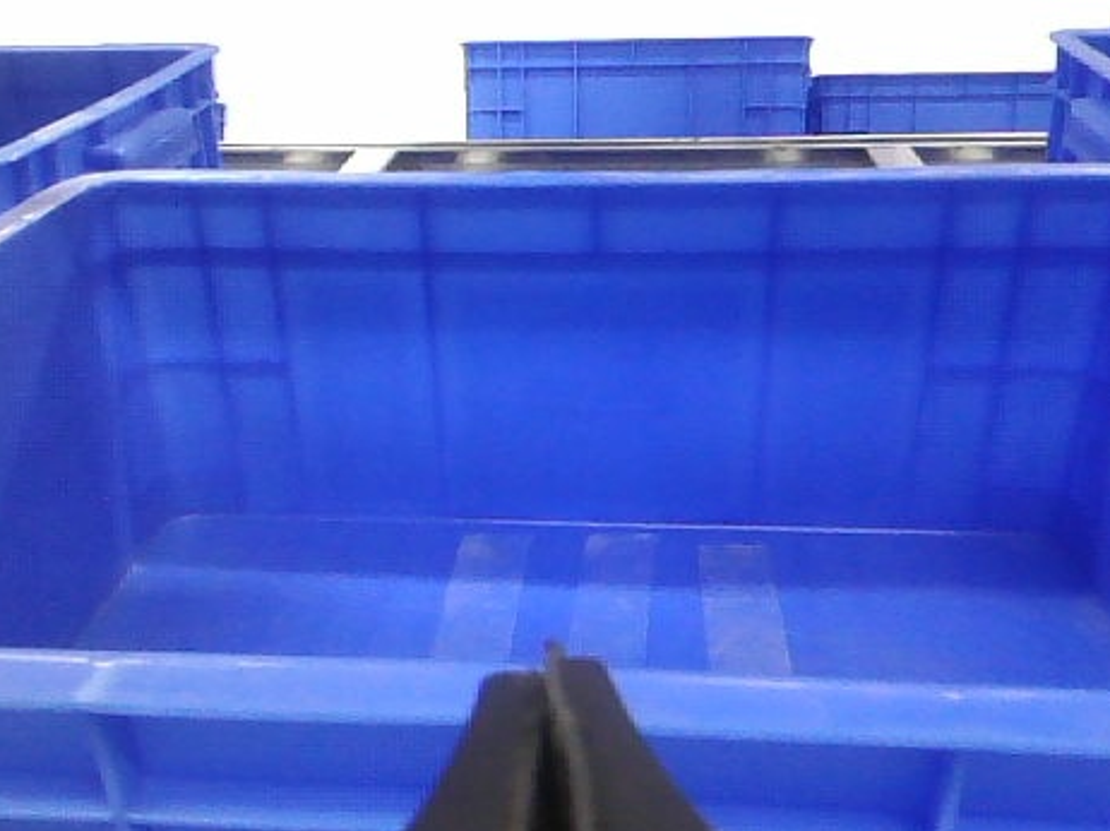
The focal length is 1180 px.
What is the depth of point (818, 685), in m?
0.19
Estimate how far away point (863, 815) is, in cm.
19.5
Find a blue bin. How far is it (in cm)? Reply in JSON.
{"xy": [902, 476], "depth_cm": 50.6}
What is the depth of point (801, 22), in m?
2.07
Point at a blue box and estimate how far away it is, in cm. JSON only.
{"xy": [623, 87], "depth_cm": 147.4}
